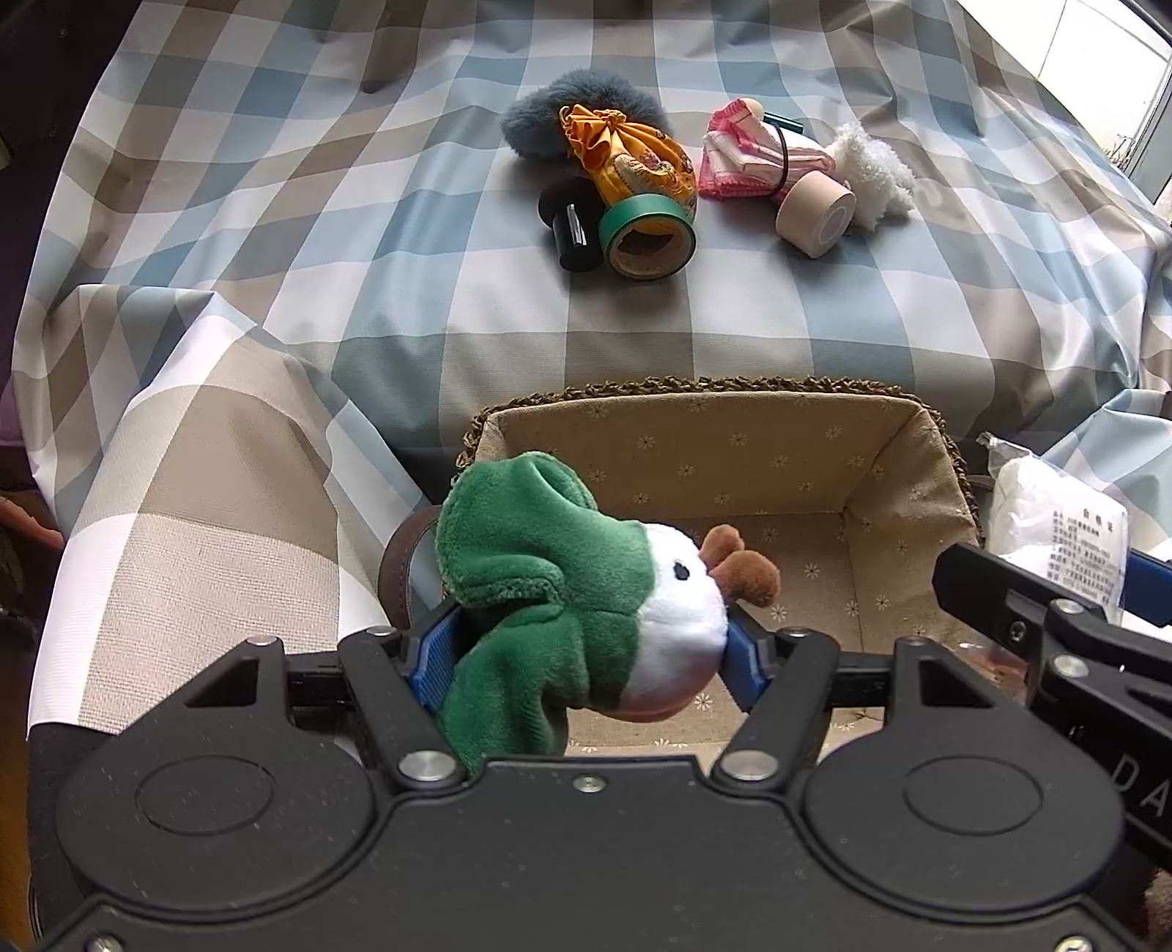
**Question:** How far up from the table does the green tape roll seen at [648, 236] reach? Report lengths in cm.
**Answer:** Around 4.7 centimeters

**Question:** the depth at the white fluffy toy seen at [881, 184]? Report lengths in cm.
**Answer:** Around 27.3 centimeters

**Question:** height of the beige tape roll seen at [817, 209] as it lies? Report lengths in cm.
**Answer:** Around 4.5 centimeters

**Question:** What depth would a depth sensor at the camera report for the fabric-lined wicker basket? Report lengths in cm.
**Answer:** Around 28.8 centimeters

